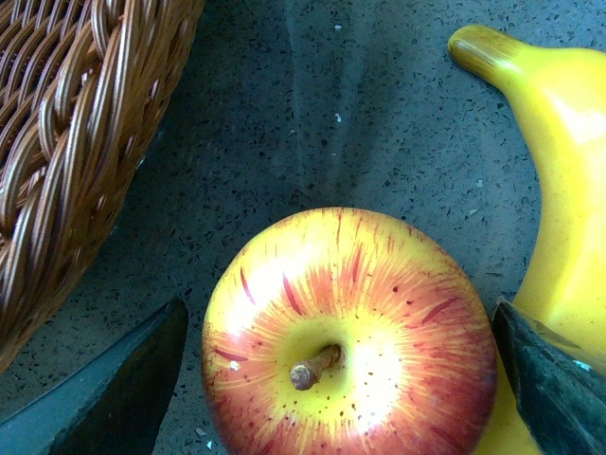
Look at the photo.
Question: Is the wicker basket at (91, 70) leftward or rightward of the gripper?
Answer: Left, I think.

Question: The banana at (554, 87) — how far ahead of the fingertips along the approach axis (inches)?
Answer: Something like 2.1 inches.

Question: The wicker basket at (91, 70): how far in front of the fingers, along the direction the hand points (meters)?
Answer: 0.010 meters from the fingertips.

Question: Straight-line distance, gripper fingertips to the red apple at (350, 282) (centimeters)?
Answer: Estimated at 2.7 centimeters.

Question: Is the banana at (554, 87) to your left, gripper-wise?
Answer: no

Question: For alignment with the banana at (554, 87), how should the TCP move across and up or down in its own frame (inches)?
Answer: Move the gripper 2.9 inches to the right and 1.9 inches up.

